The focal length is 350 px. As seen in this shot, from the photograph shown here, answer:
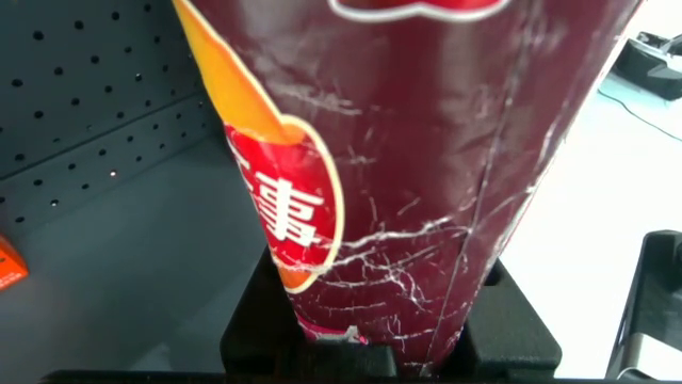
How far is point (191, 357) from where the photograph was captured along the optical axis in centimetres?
25.0

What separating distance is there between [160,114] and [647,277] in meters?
0.522

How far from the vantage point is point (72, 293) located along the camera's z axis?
10.27 inches

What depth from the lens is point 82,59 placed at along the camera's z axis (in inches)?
9.74

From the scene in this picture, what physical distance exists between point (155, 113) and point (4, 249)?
150mm

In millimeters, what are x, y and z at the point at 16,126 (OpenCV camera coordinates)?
(-224, -47, 238)

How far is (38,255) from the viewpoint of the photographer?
27.3 cm

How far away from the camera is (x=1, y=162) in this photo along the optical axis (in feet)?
0.794

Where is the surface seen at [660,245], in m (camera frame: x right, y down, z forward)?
(0.363, 0.058, 0.400)

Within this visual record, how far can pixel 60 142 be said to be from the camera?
0.871 feet

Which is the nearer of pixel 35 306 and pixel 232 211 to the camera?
pixel 35 306

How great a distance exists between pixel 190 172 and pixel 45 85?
135mm

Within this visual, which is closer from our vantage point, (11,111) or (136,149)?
(11,111)

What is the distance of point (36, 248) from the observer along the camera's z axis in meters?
0.276

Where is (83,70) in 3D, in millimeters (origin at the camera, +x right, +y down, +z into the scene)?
(-189, -91, 252)

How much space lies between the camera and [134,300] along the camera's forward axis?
267mm

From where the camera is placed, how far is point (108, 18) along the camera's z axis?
24.7cm

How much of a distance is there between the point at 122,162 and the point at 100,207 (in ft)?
0.144

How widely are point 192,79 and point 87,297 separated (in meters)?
0.205

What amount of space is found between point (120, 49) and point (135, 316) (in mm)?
203
